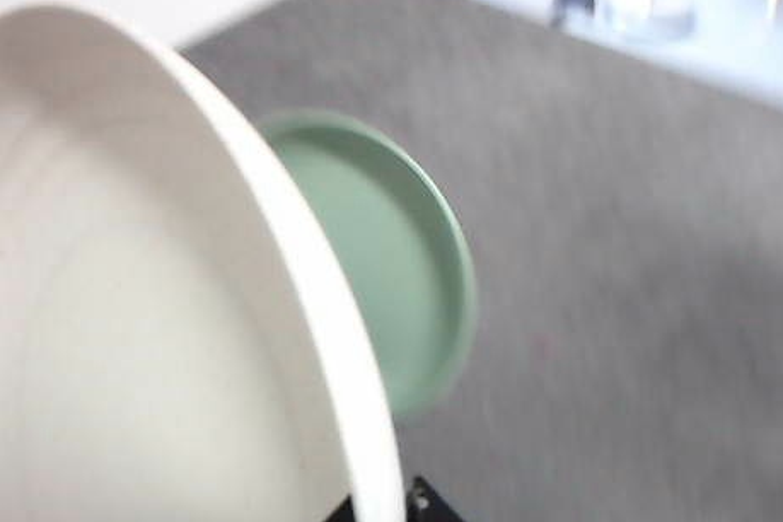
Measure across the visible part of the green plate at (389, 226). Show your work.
Physical span: about 16.8 cm
Edge pixels: (330, 114), (454, 380)
Span in the image = sqrt((454 - 330)^2 + (380 - 114)^2) = 293 px
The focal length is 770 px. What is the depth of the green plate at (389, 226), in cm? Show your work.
Distance from the camera = focal length * physical span / span in the image = 770 * 16.8 / 293 = 44.2 cm
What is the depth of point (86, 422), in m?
0.207
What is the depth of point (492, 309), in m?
0.599
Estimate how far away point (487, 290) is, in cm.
61.1
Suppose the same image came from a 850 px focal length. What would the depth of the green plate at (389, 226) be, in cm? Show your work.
Distance from the camera = focal length * physical span / span in the image = 850 * 16.8 / 293 = 48.7 cm
